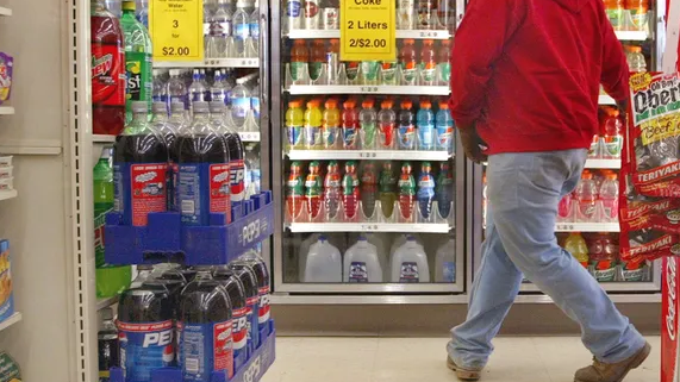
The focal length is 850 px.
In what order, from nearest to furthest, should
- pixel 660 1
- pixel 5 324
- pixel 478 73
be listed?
pixel 5 324, pixel 478 73, pixel 660 1

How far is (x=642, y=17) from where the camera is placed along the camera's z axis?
14.2 ft

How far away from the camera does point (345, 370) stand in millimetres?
3912

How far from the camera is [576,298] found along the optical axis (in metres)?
3.37

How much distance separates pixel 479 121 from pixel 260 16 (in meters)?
1.55

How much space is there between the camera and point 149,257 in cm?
227

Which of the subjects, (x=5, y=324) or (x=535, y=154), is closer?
(x=5, y=324)

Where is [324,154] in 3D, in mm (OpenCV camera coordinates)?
(-73, -192, 4437)

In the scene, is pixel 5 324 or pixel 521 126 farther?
pixel 521 126

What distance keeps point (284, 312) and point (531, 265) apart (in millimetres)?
1605

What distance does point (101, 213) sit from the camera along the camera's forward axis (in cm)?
243

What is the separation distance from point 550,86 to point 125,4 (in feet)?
5.09

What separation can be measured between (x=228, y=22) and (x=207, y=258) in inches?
100

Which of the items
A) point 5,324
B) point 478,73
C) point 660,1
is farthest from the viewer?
point 660,1

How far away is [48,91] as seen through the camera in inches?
88.3

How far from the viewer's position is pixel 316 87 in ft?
14.5

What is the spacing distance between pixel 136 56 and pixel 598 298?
2.03 meters

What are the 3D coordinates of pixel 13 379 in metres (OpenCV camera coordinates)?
(-0.81, 0.47, 2.28)

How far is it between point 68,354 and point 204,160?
0.61 m

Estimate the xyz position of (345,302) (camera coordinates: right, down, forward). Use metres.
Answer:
(0.04, 0.57, 4.45)

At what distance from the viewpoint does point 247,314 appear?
95.8 inches

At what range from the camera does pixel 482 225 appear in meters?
4.36

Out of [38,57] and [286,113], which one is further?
[286,113]
